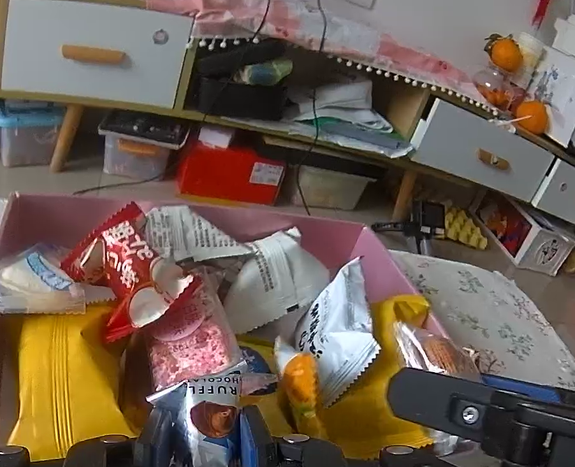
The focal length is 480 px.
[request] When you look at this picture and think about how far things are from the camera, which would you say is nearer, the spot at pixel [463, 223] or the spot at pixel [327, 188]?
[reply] the spot at pixel [327, 188]
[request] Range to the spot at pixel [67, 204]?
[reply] 10.5 inches
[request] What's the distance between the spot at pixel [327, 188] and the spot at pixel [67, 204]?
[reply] 37.1 inches
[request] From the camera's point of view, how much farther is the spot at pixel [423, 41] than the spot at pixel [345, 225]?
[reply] 36.1 inches
